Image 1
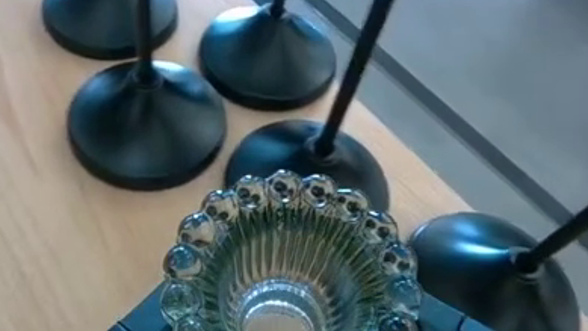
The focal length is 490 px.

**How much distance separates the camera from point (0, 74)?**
approximately 21.6 centimetres

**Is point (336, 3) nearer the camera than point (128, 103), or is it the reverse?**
point (128, 103)

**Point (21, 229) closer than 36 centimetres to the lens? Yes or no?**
yes

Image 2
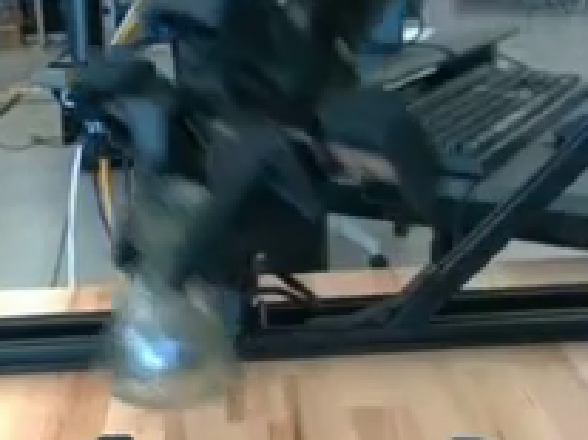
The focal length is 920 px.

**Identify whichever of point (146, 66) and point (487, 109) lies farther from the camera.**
point (487, 109)

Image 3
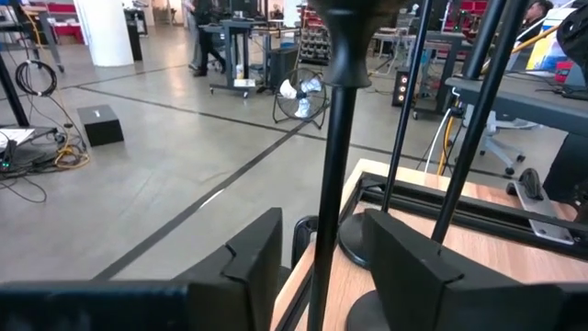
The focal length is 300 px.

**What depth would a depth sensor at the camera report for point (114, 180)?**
approximately 215.5 centimetres

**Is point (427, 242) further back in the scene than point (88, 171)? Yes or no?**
no

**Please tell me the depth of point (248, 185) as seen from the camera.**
approximately 217.9 centimetres

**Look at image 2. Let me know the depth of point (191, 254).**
approximately 44.3 centimetres

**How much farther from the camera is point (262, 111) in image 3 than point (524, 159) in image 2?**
261.3 centimetres

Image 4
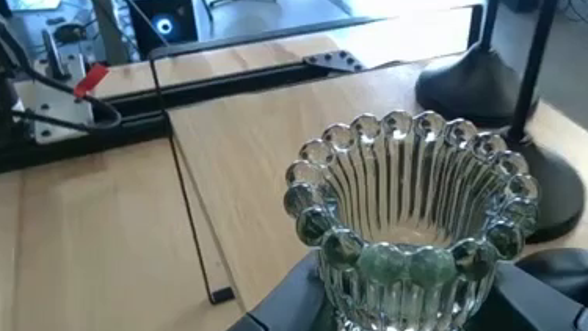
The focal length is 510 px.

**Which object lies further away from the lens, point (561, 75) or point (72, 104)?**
point (561, 75)

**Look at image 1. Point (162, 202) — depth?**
approximately 19.4 centimetres

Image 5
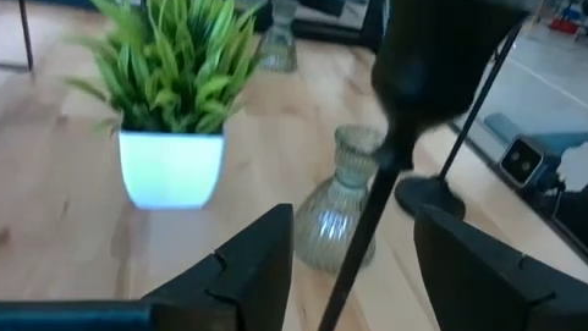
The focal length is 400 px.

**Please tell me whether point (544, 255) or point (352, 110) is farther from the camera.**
point (352, 110)

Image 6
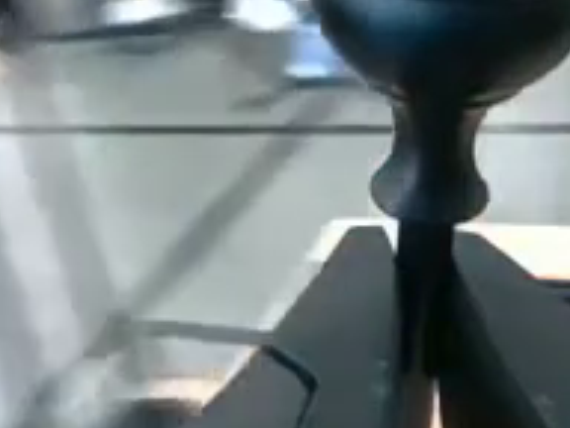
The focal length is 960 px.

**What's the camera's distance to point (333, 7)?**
approximately 8.9 centimetres

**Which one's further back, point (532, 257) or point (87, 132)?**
point (87, 132)

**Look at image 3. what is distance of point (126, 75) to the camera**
approximately 477.9 centimetres

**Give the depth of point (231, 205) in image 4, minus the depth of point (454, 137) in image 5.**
-23.0 centimetres

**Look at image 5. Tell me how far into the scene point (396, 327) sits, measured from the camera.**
approximately 24.5 centimetres

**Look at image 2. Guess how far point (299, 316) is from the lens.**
approximately 76.2 centimetres

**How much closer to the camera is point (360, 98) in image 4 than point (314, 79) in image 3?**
289.5 centimetres

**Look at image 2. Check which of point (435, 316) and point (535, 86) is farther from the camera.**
point (535, 86)

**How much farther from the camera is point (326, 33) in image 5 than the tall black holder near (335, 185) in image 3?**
60.8 centimetres

